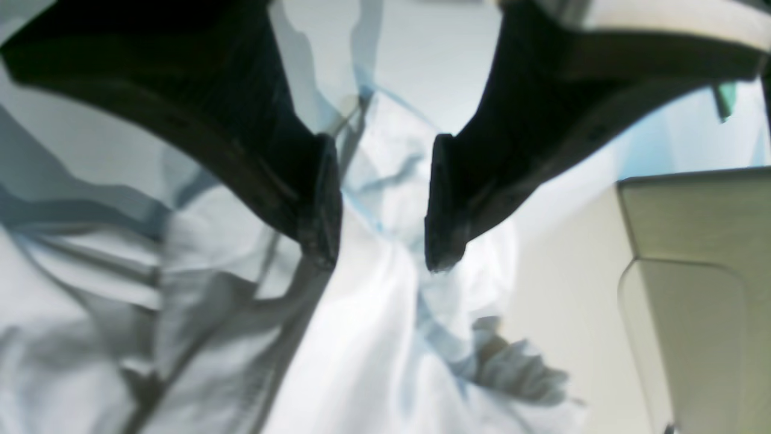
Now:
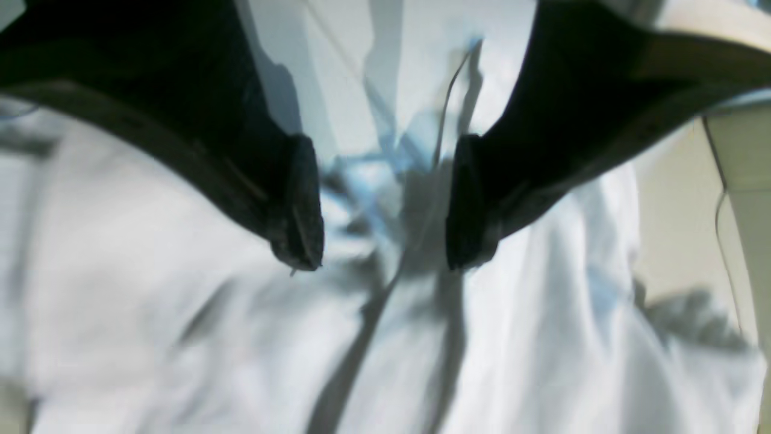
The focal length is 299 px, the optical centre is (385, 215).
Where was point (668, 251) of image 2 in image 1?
[556, 307]
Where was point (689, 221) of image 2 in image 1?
[585, 282]
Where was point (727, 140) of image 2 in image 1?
[639, 211]
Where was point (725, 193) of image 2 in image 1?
[635, 260]
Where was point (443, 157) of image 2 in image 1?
hidden
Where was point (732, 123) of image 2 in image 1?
[644, 195]
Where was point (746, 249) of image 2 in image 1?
[656, 316]
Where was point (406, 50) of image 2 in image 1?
[291, 94]
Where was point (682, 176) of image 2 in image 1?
[582, 239]
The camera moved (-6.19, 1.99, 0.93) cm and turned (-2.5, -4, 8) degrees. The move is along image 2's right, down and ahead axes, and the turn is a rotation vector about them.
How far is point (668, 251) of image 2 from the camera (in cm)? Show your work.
Same point in image 1: (556, 307)
Lens distortion: too large to triangulate
Depth ≈ 31.0 cm
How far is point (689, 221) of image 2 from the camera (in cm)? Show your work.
Same point in image 1: (585, 282)
Lens distortion: too large to triangulate
Depth ≈ 33.9 cm
